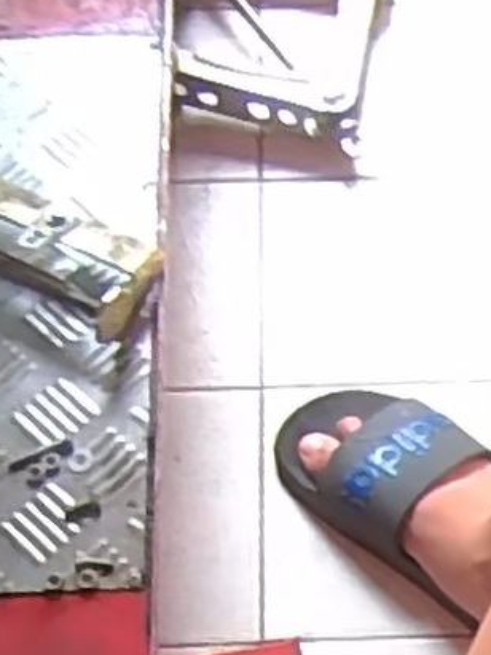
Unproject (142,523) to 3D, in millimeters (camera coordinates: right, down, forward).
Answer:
(-56, 106, 613)

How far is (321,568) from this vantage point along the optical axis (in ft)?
2.506

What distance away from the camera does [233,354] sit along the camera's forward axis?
0.869 m

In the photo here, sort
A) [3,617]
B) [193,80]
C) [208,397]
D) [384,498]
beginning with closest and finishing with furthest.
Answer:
1. [3,617]
2. [384,498]
3. [208,397]
4. [193,80]

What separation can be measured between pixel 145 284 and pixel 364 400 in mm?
222

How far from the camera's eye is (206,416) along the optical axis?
0.843 metres

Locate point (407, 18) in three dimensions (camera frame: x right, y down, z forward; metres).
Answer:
(0.150, -0.281, 1.070)

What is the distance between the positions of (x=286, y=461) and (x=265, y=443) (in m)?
0.039

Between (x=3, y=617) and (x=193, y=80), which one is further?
(x=193, y=80)

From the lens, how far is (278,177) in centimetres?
94.7

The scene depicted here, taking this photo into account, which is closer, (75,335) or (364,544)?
(75,335)

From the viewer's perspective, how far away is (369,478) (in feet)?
2.455

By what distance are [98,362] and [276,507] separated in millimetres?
205

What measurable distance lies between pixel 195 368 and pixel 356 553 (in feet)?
0.636

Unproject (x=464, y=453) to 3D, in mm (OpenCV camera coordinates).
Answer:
(147, 84, 748)

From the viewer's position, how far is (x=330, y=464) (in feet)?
2.543

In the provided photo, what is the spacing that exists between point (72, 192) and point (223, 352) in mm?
199

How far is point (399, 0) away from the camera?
3.460 feet

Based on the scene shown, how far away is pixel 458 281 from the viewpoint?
978 mm

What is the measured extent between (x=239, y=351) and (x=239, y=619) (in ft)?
0.688

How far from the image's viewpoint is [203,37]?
1.011 metres

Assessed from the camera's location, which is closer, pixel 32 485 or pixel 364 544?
pixel 32 485

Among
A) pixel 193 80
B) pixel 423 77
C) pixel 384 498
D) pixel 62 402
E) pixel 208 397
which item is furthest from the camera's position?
pixel 423 77
